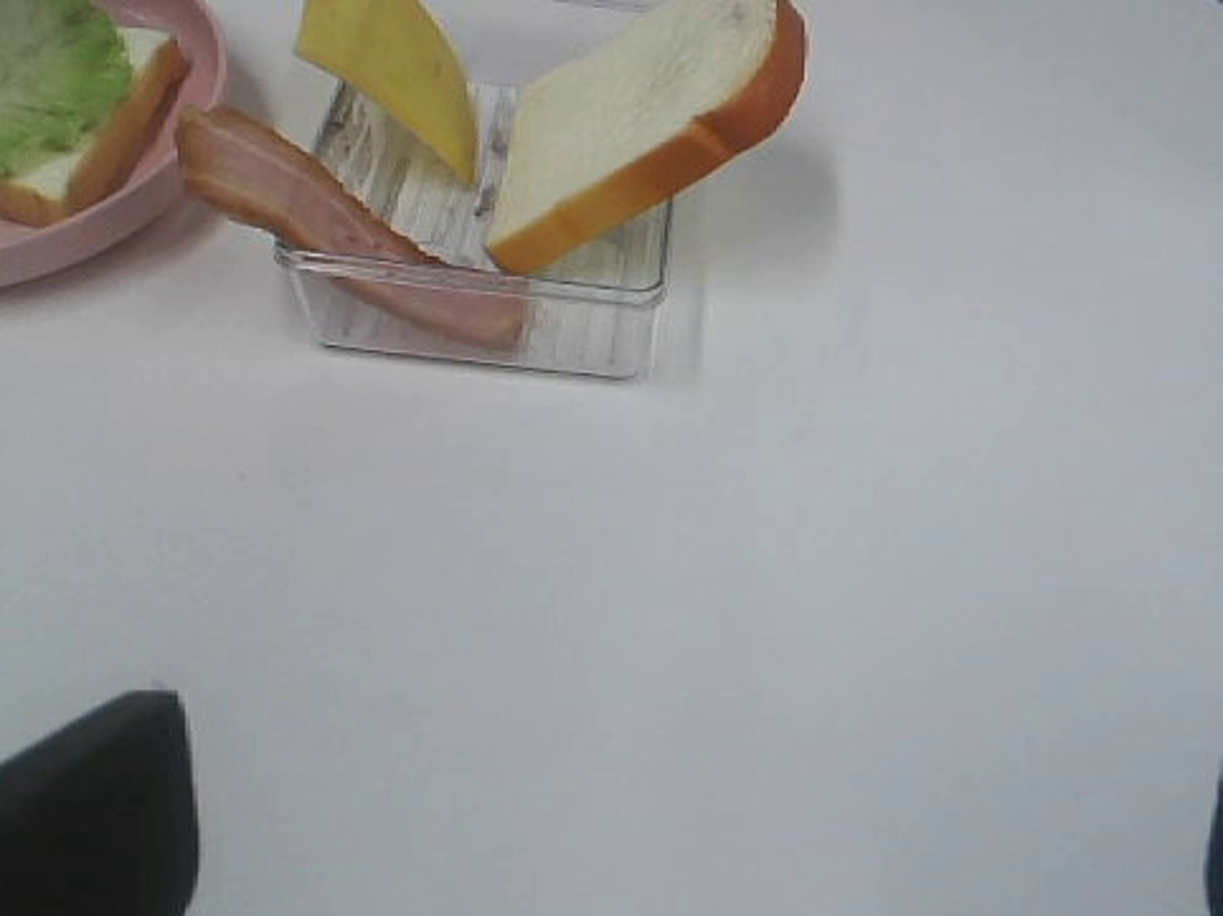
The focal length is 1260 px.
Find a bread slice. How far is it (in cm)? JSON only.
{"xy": [696, 82], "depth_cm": 44.4}
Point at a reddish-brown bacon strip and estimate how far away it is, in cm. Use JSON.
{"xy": [255, 176], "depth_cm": 41.5}
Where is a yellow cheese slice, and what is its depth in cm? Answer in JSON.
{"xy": [369, 31], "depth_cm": 49.1}
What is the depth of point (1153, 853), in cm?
36.1
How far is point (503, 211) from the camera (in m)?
0.472
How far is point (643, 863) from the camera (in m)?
0.348
